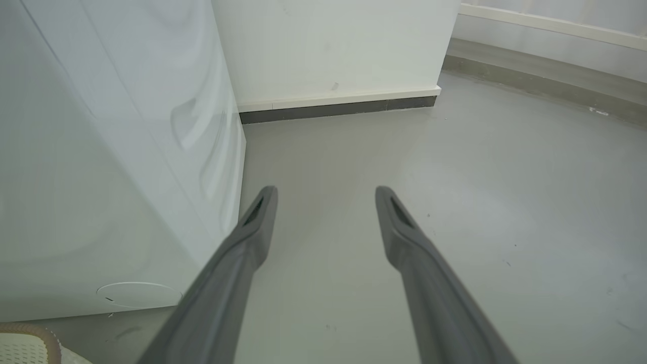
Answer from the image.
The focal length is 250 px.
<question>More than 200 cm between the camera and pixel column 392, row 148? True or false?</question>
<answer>False</answer>
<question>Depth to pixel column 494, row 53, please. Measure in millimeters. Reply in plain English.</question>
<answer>The estimated depth of pixel column 494, row 53 from the camera is 1189 mm.</answer>
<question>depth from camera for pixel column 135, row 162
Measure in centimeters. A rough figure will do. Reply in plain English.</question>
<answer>Relative to the camera, pixel column 135, row 162 sits at a depth of 21 cm.</answer>
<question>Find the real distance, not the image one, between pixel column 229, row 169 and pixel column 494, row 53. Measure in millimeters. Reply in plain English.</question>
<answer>The distance from pixel column 229, row 169 to pixel column 494, row 53 is 1350 mm.</answer>
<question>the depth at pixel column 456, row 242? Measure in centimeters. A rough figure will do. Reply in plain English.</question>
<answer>The distance between the lens and pixel column 456, row 242 is 54 cm.</answer>
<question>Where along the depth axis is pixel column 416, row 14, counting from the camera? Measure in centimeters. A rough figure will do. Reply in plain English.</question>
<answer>Relative to the camera, pixel column 416, row 14 sits at a depth of 71 cm.</answer>
